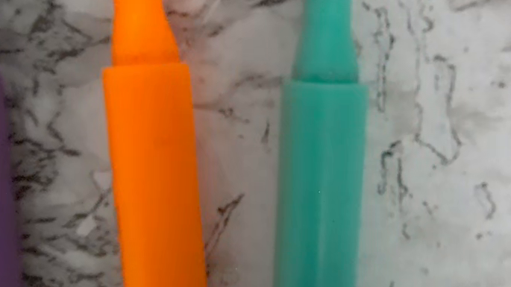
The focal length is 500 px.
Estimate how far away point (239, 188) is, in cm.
9.7
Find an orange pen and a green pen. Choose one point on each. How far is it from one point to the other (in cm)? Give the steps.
Orange pen: at (148, 76), depth: about 8.4 cm
Green pen: at (322, 104), depth: about 8.0 cm
Offset across the image: about 2.9 cm
Depth offset = 8.4 - 8.0 = 0.4 cm
Distance = sqrt(offset across the image^2 + depth offset^2) = sqrt(2.9^2 + 0.4^2) = 2.9 cm
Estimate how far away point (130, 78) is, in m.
0.083
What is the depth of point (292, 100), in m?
0.082
